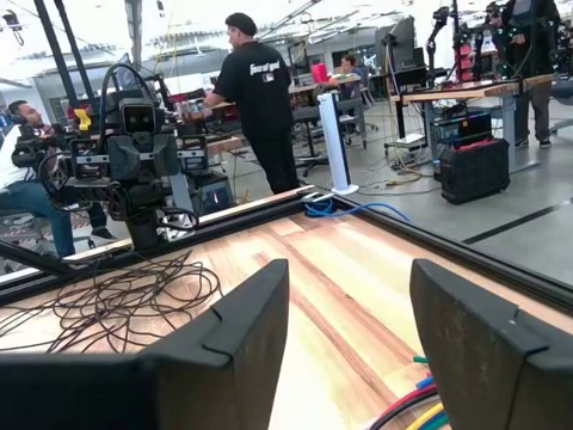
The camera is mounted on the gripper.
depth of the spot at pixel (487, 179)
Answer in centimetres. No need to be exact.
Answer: 279 centimetres
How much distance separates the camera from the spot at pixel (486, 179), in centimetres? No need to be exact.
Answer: 279 centimetres
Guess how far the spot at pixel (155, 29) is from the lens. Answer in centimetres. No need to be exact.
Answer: 466 centimetres
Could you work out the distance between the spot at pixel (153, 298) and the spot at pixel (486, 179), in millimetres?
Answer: 2822 millimetres
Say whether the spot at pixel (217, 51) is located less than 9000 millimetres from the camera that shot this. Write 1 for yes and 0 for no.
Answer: 1
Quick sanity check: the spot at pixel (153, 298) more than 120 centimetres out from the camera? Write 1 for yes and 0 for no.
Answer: 0
